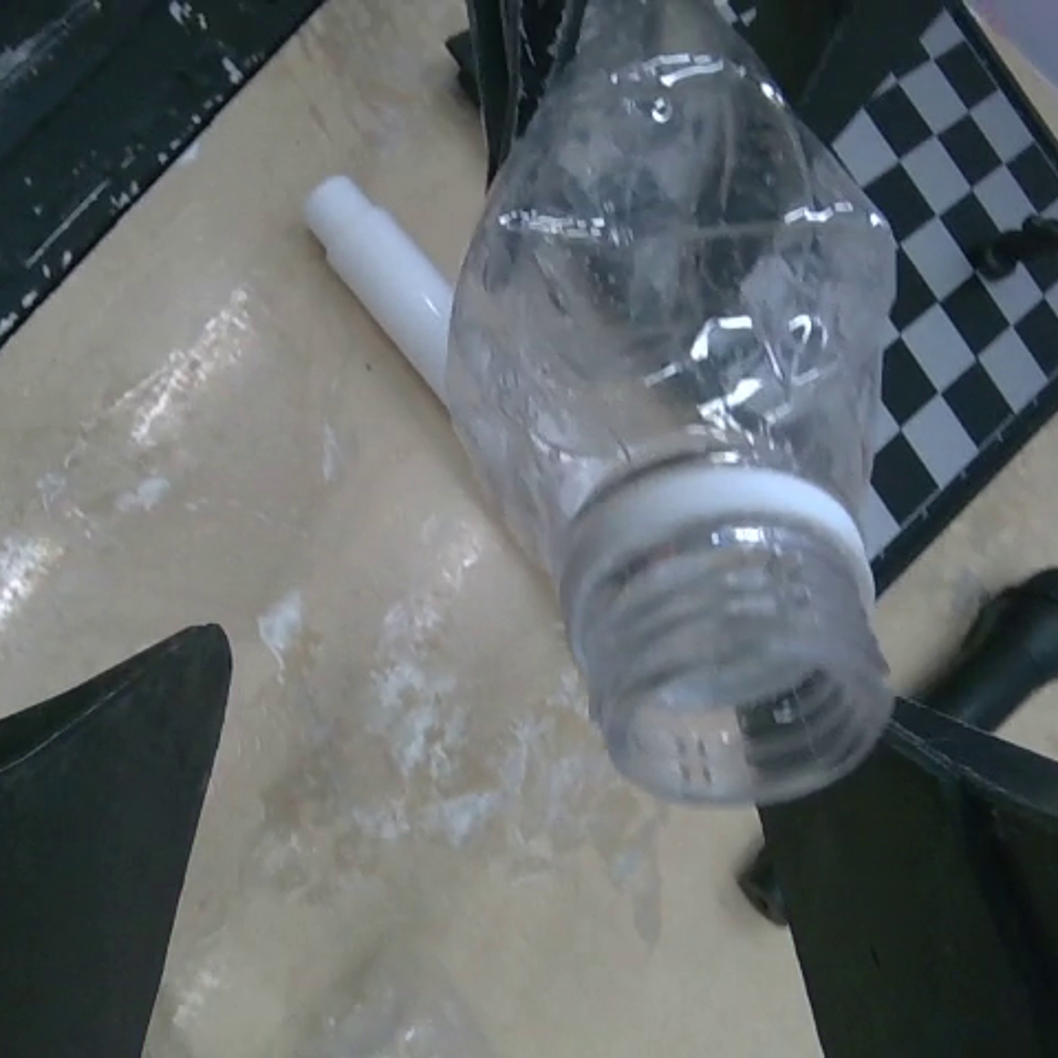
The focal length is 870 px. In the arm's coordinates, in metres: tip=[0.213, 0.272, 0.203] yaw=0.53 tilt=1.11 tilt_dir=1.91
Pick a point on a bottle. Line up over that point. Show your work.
Bottle: at (655, 373)
Where the gripper would land: (476, 646)
Offset right in the picture ~ -0.002 m
Offset up in the picture ~ 0.024 m
Picture right, in the arm's axes = (cos(yaw), sin(yaw)) = (cos(0.53), sin(0.53)) = (0.863, 0.506)
Picture up, in the arm's axes = (-sin(yaw), cos(yaw)) = (-0.506, 0.863)
Move = offset right * picture right + offset up * picture up = -0.002 * (0.863, 0.506) + 0.024 * (-0.506, 0.863) = (-0.014, 0.020) m
New position = tip + move = (0.213, 0.272) + (-0.014, 0.020) = (0.199, 0.292) m
Distance to move = sqrt((-0.014)**2 + 0.020**2) = 0.024 m
Lined up to begin with (within 0.02 m)? 0.024 >= 0.02, so no
